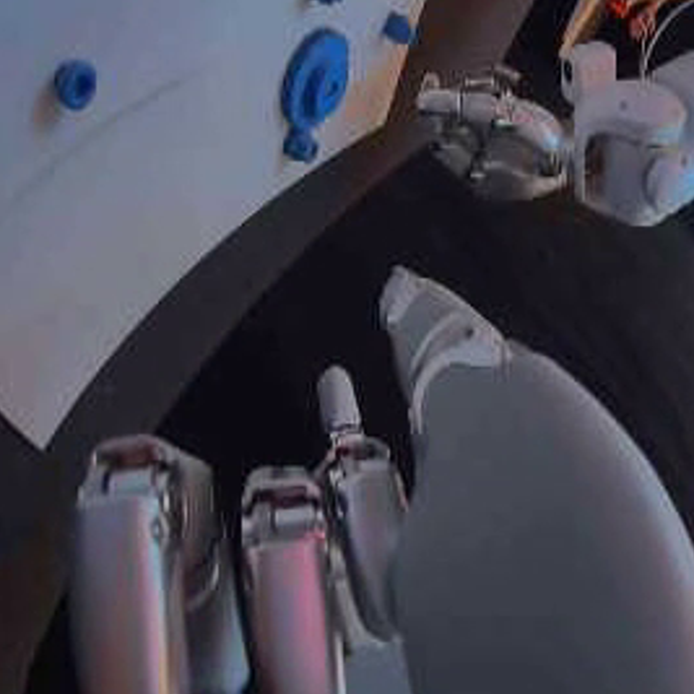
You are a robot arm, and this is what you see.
the surface at (310, 68) depth estimate	21.7 centimetres
3D distance between the surface at (185, 341) and the surface at (250, 279)	8.2 centimetres
measured depth of the surface at (185, 341)	29.4 centimetres
